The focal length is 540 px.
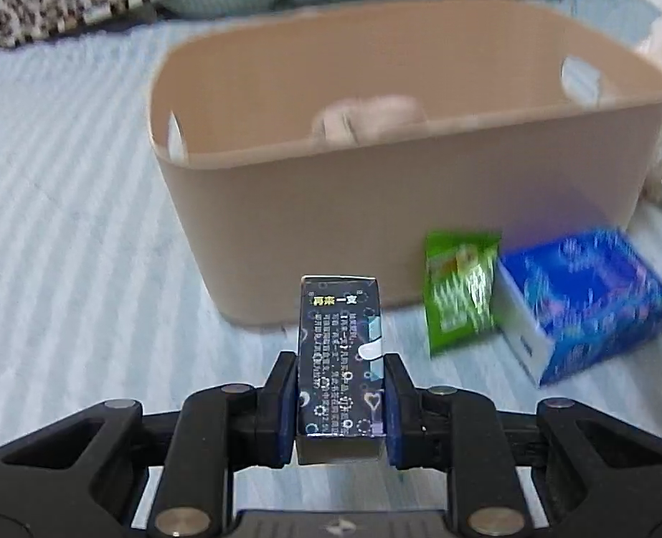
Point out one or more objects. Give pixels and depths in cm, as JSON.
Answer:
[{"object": "dark box", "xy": [340, 356], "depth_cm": 13.9}]

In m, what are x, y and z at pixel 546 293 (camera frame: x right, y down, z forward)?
(0.110, 0.013, 0.259)

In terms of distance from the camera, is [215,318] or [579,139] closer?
[579,139]

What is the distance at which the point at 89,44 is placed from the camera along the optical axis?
2.128 feet

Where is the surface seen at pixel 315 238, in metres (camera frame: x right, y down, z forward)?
(-0.007, -0.014, 0.249)

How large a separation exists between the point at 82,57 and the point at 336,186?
571 millimetres

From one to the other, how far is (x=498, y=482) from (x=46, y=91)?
65.1 cm

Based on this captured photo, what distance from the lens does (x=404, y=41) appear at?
39.1 centimetres

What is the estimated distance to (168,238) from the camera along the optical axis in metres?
0.355

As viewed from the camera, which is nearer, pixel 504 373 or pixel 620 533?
pixel 620 533

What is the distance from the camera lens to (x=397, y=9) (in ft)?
1.228

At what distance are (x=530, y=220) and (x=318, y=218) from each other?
0.386 feet

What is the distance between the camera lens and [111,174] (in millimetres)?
414

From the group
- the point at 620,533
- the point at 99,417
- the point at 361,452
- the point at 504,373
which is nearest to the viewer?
the point at 620,533

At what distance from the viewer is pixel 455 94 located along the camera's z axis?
1.390 ft

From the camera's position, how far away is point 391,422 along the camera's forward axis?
11.3 centimetres

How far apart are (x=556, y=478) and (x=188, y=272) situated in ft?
0.933

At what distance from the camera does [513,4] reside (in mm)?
377
